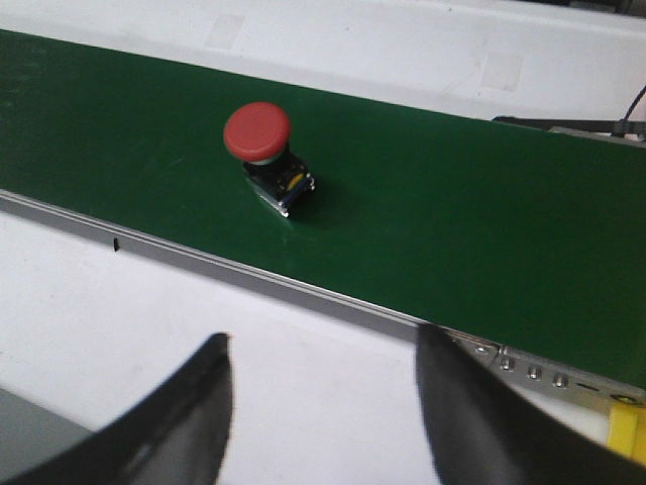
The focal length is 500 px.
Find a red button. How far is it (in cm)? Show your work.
Location: (256, 130)
Opposite edges: (224, 132), (290, 132)
Apparent span = 290 - 224 = 66 px
Actual span: about 3.8 cm
Depth = focal length * actual span / apparent span = 500 * 3.8 / 66 = 28.8 cm
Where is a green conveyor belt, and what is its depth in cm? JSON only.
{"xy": [501, 232], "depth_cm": 30.4}
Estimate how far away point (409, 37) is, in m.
0.469
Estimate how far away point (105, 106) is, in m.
0.400
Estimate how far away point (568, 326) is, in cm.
27.5
